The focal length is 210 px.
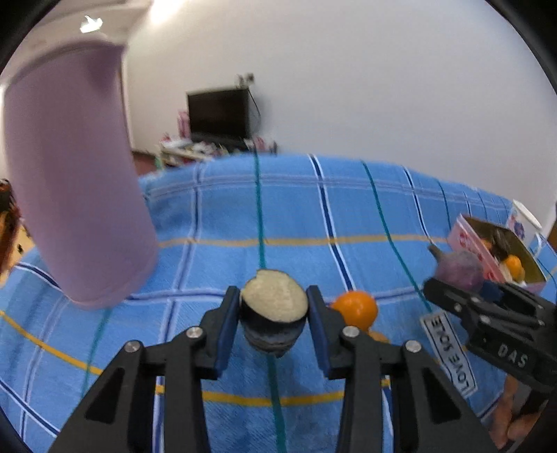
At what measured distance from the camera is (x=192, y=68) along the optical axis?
156.7cm

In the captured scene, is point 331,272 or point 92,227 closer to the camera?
point 92,227

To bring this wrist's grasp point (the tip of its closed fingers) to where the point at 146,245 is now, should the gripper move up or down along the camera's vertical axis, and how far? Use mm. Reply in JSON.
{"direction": "up", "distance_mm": 28}

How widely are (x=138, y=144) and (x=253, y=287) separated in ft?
13.631

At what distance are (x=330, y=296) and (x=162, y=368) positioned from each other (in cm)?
14.7

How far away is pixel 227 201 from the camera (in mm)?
245

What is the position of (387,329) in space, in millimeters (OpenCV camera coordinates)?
(96, 76, 149)

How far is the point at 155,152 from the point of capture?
108.61 inches

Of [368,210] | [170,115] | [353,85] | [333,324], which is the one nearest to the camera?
[333,324]

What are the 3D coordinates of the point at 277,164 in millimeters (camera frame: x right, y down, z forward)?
(6, -96, 266)

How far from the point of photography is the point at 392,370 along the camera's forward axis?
6.1cm

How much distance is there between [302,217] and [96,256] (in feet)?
0.704

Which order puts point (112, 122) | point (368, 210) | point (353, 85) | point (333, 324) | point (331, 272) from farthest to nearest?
point (353, 85) > point (368, 210) > point (331, 272) > point (112, 122) > point (333, 324)

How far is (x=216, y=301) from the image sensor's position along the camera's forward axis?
15.5 centimetres

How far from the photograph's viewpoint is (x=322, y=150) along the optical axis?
4.453ft

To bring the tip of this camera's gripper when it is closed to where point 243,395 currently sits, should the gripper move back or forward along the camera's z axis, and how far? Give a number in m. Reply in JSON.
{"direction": "back", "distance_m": 0.025}

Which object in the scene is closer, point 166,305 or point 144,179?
point 166,305

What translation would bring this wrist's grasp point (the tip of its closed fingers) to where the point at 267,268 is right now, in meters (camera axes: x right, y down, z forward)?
(-0.005, -0.007, 0.069)

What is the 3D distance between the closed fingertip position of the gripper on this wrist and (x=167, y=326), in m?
0.082

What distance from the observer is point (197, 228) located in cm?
24.0

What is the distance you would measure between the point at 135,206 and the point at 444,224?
41.7cm

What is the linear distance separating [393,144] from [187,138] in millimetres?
1906

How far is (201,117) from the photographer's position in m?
1.648

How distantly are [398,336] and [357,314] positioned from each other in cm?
5.6

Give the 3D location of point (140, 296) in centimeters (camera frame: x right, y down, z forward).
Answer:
(-12.3, 5.3, 16.5)

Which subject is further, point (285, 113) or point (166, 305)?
point (285, 113)

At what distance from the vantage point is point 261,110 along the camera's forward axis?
1.452m
